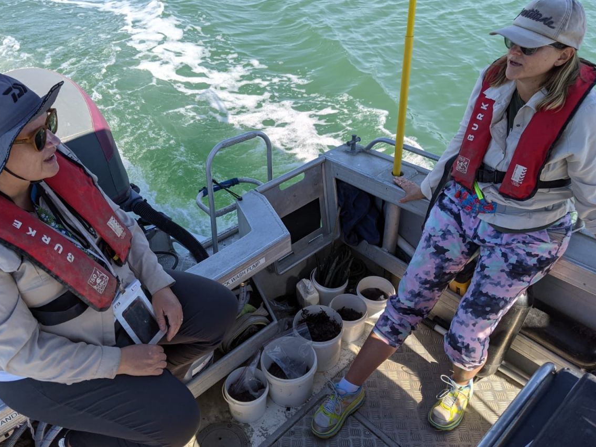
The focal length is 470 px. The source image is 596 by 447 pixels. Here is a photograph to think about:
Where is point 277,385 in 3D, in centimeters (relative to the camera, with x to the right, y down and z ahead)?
(-10, 78, 227)

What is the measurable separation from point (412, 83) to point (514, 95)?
6.64 m

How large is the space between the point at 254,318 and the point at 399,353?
0.84m

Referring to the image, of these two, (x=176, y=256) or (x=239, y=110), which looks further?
(x=239, y=110)

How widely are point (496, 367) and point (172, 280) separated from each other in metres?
1.66

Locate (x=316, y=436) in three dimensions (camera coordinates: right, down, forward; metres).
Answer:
(0.09, 1.01, 2.23)

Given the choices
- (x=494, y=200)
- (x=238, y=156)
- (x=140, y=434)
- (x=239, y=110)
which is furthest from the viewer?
(x=239, y=110)

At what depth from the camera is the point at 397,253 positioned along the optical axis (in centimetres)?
291

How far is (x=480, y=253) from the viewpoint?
6.77 ft

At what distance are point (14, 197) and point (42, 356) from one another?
53cm

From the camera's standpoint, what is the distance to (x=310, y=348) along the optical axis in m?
2.41

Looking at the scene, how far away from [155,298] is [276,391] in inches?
31.5

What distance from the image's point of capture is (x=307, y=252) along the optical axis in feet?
9.68

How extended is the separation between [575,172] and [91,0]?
11.6 metres

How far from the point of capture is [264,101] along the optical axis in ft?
24.3

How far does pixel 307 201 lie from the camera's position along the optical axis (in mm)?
2870

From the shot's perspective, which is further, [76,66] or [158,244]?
[76,66]

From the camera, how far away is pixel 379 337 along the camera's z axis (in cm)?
226

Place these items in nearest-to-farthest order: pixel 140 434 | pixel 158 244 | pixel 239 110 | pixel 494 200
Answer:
pixel 140 434, pixel 494 200, pixel 158 244, pixel 239 110

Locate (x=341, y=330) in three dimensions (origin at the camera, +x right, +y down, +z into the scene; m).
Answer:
(0.23, 0.57, 2.50)

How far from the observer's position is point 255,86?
7824mm

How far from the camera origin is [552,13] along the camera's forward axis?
165 centimetres
